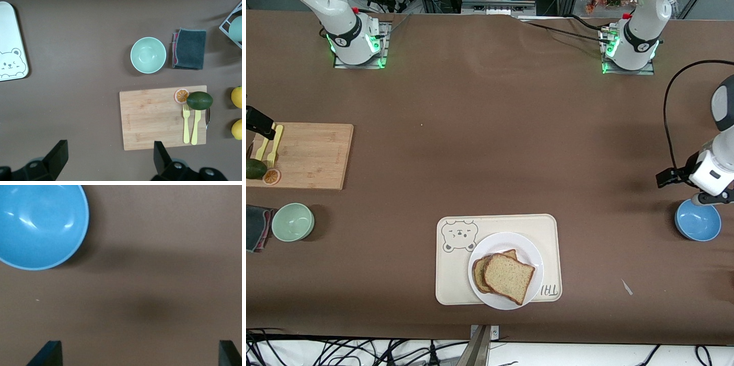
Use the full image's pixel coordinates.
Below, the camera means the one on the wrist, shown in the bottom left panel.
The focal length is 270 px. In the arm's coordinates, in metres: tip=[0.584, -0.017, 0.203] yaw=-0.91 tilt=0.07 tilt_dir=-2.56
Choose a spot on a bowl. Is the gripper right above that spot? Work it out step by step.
Bowl: at (29, 211)
Spot straight below the gripper: (151, 267)
Error right in the image: about -0.154 m
Error up in the image: about 0.080 m
Image right, in the arm's axes = (cos(yaw), sin(yaw)) = (cos(-0.91), sin(-0.91)) = (0.614, -0.790)
Image up, in the arm's axes = (-sin(yaw), cos(yaw)) = (0.790, 0.614)
Move = error right * image right + error up * image up = -0.154 * (0.614, -0.790) + 0.080 * (0.790, 0.614) = (-0.031, 0.171) m
New position = tip + move = (0.584, -0.017) + (-0.031, 0.171) = (0.553, 0.154) m
Length of the move = sqrt((-0.031)^2 + 0.171^2) = 0.174 m
Lined up (within 0.02 m)? 0.174 >= 0.02, so no
